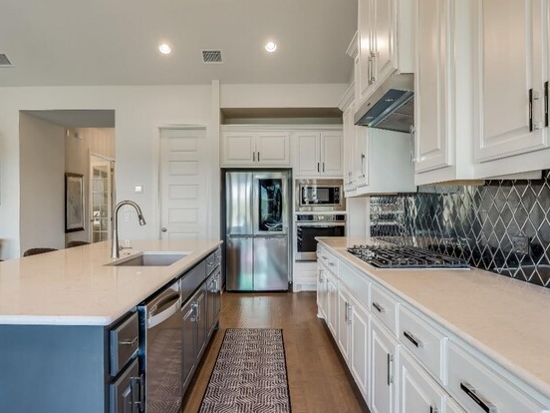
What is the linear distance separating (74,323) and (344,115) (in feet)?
11.3

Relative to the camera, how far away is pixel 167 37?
14.2ft

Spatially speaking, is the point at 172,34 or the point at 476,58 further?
the point at 172,34

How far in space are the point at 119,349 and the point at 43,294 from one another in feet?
1.33

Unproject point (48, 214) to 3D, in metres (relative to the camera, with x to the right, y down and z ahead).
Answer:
(-3.80, 0.14, 5.82)

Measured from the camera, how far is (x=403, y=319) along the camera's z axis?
1420 millimetres

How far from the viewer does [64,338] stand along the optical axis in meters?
1.07

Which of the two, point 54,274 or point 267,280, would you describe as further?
point 267,280

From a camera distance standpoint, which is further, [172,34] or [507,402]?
[172,34]

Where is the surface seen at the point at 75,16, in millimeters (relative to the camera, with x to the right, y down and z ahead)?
(-2297, -2181, 4000)

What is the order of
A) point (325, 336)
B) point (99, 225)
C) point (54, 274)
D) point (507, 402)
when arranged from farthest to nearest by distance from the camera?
point (99, 225) → point (325, 336) → point (54, 274) → point (507, 402)

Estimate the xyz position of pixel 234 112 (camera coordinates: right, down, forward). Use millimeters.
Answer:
(-623, -1440, 5443)

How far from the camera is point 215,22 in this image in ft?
13.6

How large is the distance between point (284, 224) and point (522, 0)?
13.3ft

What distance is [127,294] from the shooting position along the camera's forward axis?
1306mm

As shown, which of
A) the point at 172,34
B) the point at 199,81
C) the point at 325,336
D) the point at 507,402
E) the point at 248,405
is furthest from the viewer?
the point at 199,81

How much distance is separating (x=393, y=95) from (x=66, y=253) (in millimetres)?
2370

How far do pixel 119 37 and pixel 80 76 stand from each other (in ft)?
3.45

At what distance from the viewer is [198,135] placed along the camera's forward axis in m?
5.24

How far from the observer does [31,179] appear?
17.6 ft

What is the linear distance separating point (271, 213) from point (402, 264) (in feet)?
10.6

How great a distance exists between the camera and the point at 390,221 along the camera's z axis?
3.43m

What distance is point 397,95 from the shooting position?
80.0 inches
